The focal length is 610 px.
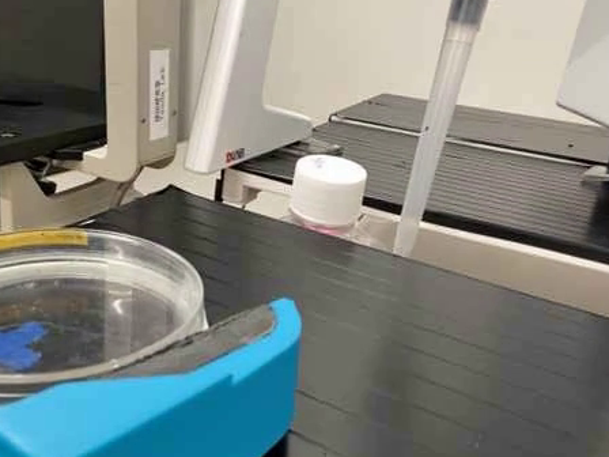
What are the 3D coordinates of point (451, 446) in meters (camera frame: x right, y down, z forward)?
(0.041, 0.060, 0.171)

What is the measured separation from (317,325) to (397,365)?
3.3 centimetres

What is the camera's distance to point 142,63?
32.5 centimetres

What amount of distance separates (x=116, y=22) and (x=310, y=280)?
17.2 cm

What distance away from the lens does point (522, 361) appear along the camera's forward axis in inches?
8.68

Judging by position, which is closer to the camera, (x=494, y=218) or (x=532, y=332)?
(x=532, y=332)

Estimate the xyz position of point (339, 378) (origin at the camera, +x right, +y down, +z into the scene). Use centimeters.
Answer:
(1.1, 4.8, 19.4)

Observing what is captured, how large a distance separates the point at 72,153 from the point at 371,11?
770mm

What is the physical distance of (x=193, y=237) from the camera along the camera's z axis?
11.47 inches

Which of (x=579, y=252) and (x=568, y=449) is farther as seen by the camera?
(x=579, y=252)

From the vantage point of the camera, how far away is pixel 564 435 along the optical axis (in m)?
0.183

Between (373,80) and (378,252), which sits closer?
(378,252)

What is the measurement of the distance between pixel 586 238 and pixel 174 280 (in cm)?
24.7

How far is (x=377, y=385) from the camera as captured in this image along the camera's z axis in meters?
0.194

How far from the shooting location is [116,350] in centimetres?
17.7

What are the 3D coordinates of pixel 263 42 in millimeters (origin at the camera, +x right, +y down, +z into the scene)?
(-26, -116, 385)

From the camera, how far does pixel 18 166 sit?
1.120 feet

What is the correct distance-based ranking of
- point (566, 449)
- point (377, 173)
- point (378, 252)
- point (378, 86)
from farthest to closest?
point (378, 86) → point (377, 173) → point (378, 252) → point (566, 449)

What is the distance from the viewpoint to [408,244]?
1.065 ft

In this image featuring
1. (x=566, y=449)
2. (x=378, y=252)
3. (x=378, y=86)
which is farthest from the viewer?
(x=378, y=86)

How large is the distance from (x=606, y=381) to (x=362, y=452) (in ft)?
0.337

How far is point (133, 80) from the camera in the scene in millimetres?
326

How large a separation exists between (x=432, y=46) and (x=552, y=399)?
877 mm
